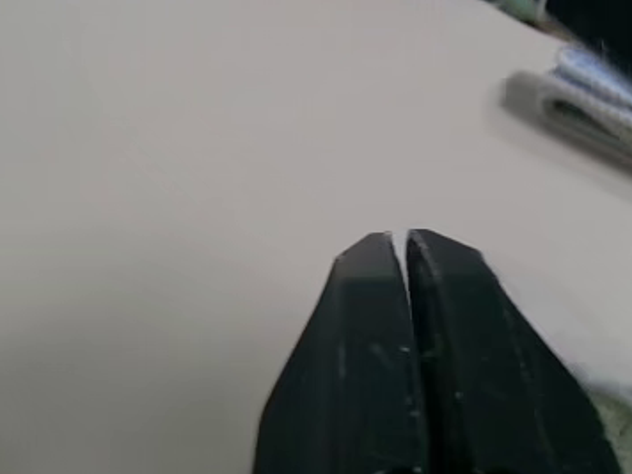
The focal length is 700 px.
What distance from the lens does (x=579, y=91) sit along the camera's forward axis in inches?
16.80

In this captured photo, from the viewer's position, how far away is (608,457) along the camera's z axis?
62 mm

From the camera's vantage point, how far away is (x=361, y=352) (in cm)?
6.7

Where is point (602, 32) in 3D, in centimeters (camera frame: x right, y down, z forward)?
(4.6, -3.3, 11.0)

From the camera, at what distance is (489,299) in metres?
0.07

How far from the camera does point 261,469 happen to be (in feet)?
0.21

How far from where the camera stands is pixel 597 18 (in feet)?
0.36

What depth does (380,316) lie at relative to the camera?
0.07 m

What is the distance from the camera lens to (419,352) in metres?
0.07

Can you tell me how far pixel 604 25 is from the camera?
109mm
